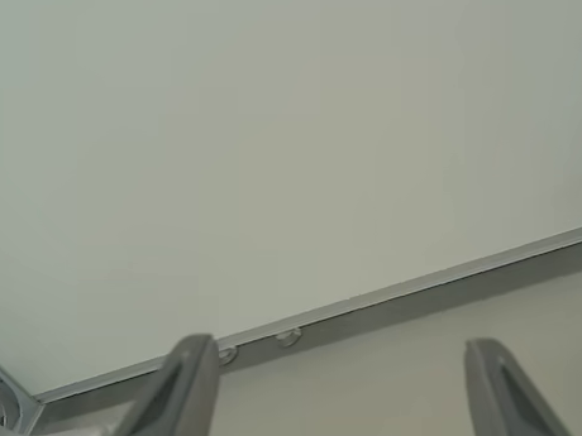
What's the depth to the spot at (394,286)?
Looks like 0.757 m.
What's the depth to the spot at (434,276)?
Looks like 0.744 m.
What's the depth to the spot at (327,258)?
Looks like 0.741 m.
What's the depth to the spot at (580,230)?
Looks like 0.696 m.
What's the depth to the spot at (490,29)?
Looks like 0.593 m.
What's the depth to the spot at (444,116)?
Looks like 0.639 m.
